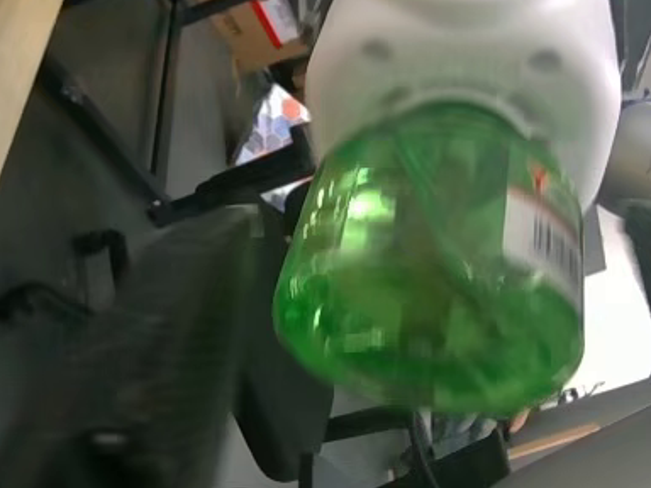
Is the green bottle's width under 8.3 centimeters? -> yes
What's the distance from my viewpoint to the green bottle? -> 8.8 centimeters
